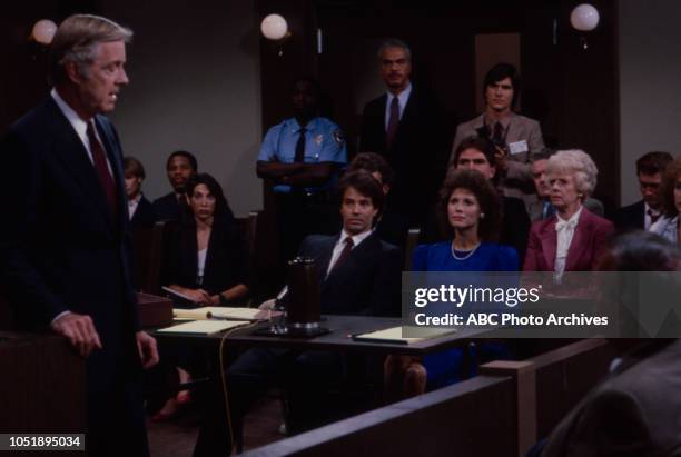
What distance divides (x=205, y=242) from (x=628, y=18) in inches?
130

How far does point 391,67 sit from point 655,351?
7.98 meters

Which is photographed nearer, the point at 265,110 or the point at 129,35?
the point at 129,35

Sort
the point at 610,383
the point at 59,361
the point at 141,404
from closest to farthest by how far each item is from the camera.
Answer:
1. the point at 610,383
2. the point at 59,361
3. the point at 141,404

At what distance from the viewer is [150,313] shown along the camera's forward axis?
7778mm

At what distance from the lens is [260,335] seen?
727 centimetres

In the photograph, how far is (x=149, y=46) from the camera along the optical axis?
15578 mm

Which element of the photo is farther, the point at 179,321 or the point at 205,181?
the point at 205,181

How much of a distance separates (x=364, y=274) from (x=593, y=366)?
12.3 feet

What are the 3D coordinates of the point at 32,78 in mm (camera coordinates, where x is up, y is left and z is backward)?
(1036, 2122, -15166)

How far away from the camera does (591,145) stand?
13.3 m

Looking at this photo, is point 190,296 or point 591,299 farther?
point 190,296

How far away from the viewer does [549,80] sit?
13.9m

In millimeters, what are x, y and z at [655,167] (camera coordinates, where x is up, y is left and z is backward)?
(295, -1522, -10610)

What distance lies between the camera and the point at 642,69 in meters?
13.2

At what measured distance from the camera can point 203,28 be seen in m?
15.2

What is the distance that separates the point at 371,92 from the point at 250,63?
0.87 m

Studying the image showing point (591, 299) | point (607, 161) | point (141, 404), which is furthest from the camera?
point (607, 161)

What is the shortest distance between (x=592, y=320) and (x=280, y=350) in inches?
67.0

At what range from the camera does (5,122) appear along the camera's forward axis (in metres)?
14.8

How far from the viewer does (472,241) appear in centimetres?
852

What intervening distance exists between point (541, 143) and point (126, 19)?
557cm

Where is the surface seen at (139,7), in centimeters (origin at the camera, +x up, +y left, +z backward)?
(157, 142, -1555)
